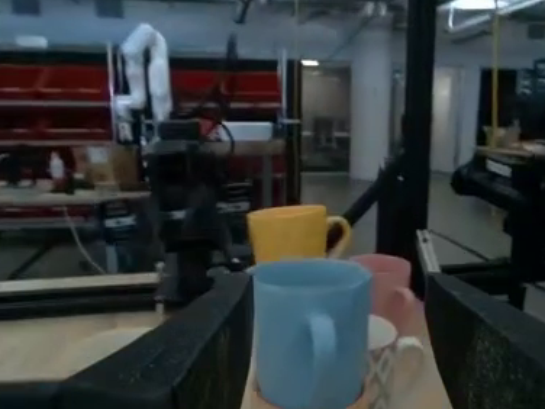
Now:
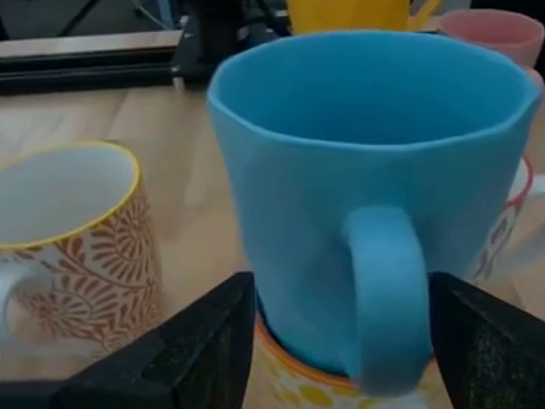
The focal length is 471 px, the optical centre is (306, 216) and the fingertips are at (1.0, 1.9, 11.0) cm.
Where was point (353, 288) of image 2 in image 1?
[311, 347]
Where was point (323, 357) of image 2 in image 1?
[296, 404]
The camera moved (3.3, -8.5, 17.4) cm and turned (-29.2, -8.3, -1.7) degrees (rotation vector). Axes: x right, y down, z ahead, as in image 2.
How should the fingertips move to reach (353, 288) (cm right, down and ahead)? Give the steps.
Same point in image 1: (311, 347)
Lens distortion: small
Without the rotation = (311, 347) rotated by (29.2, 8.3, 1.7) degrees = (381, 102)
Disparity in y = 102 - 288 = -186 px
Pixels from centre = 102 - 216 = -114 px
Depth = (focal length · move down - pixels from centre · move ahead) / disparity = (471 · (-8.5) - (-114) · 17.4) / (-186) = (-4003.5 - (-1983.6)) / (-186) = -2019.9 / (-186) = 10.9 cm
Right of the camera = (x - centre x) · depth / focal length = (353 - 306) · 10.9 / 471 = 1.1 cm
Down from the camera = (y - centre y) · depth / focal length = (288 - 216) · 10.9 / 471 = 1.7 cm
Offset = (right, down, depth) - fingertips = (1.1, 1.7, 10.9) - (1.0, 1.9, 11.0) = (0.1, -0.2, -0.1) cm
Between the fingers? yes
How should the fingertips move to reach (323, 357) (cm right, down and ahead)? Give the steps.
Same point in image 1: (296, 404)
Lens distortion: small
Without the rotation = (296, 404) rotated by (29.2, 8.3, 1.7) degrees = (363, 155)
Disparity in y = 155 - 357 = -202 px
Pixels from centre = 155 - 216 = -61 px
Depth = (focal length · move down - pixels from centre · move ahead) / disparity = (471 · (-8.5) - (-61) · 17.4) / (-202) = (-4003.5 - (-1061.4)) / (-202) = -2942.1 / (-202) = 14.6 cm
Right of the camera = (x - centre x) · depth / focal length = (323 - 306) · 14.6 / 471 = 0.5 cm
Down from the camera = (y - centre y) · depth / focal length = (357 - 216) · 14.6 / 471 = 4.4 cm
Offset = (right, down, depth) - fingertips = (0.5, 4.4, 14.6) - (1.0, 1.9, 11.0) = (-0.5, 2.5, 3.6) cm
Between the fingers? no
